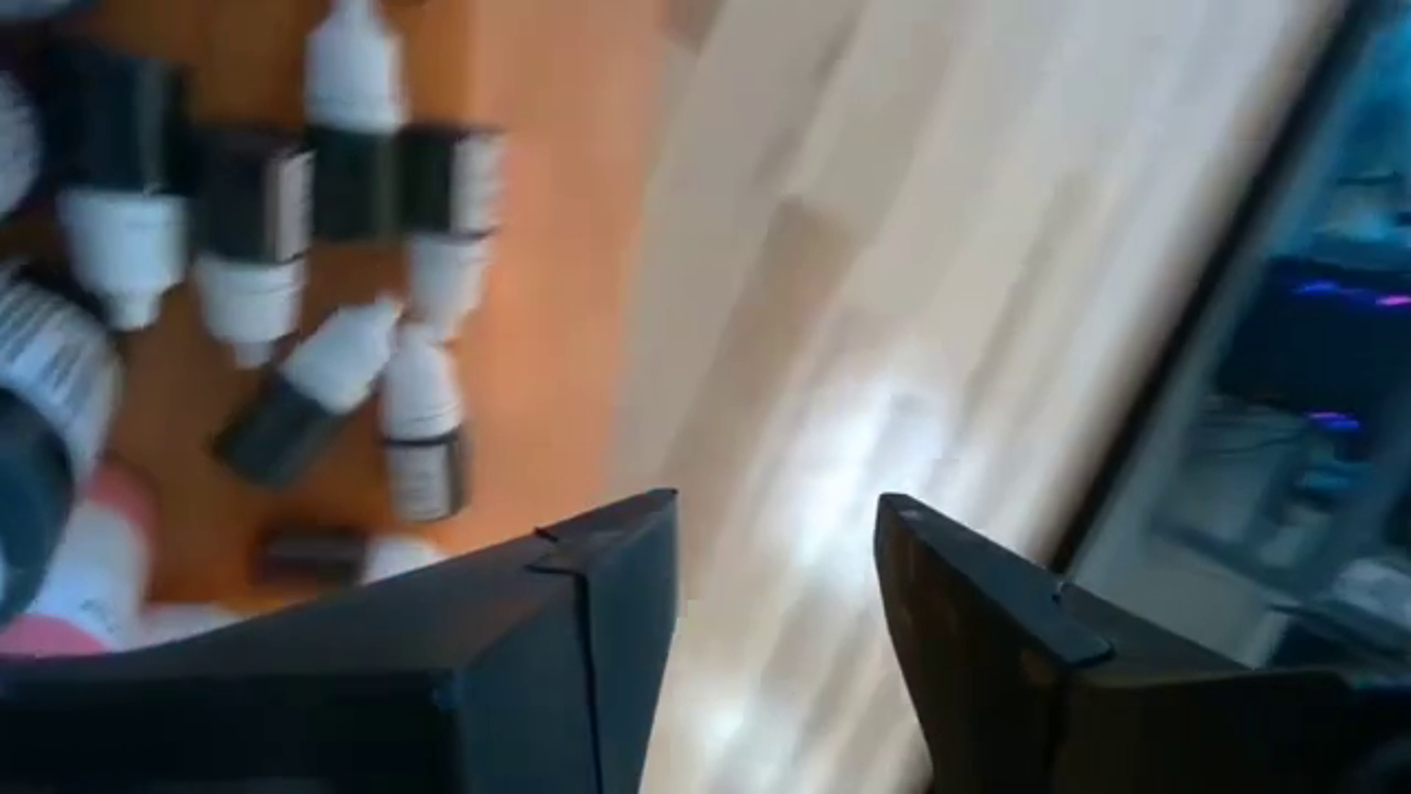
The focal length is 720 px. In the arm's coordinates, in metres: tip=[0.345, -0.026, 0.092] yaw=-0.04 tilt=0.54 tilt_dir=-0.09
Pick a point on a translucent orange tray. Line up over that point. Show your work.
Translucent orange tray: at (552, 263)
Where the gripper would land: (557, 337)
Gap right in the picture ≈ 0.000 m
Gap up in the picture ≈ 0.020 m
Picture right, in the arm's axes = (cos(yaw), sin(yaw)) = (cos(-0.04), sin(-0.04)) = (0.999, -0.040)
Picture up, in the arm's axes = (-sin(yaw), cos(yaw)) = (0.040, 0.999)
Move = gap right * picture right + gap up * picture up = 0.000 * (0.999, -0.040) + 0.020 * (0.040, 0.999) = (0.001, 0.020) m
New position = tip + move = (0.345, -0.026) + (0.001, 0.020) = (0.346, -0.006) m
Length of the move = sqrt(0.001^2 + 0.020^2) = 0.02002 m
Lined up to begin with (within 0.02 m)? 0.02002 >= 0.02, so no
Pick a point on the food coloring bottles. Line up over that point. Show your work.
Food coloring bottles: at (351, 186)
Where the gripper would land: (557, 337)
Gap right in the picture ≈ -0.046 m
Gap up in the picture ≈ 0.043 m
Picture right, in the arm's axes = (cos(yaw), sin(yaw)) = (cos(-0.04), sin(-0.04)) = (0.999, -0.040)
Picture up, in the arm's axes = (-sin(yaw), cos(yaw)) = (0.040, 0.999)
Move = gap right * picture right + gap up * picture up = -0.046 * (0.999, -0.040) + 0.043 * (0.040, 0.999) = (-0.044, 0.045) m
New position = tip + move = (0.345, -0.026) + (-0.044, 0.045) = (0.301, 0.019) m
Length of the move = sqrt((-0.044)^2 + 0.045^2) = 0.063 m
Lined up to begin with (within 0.02 m)? 0.063 >= 0.02, so no
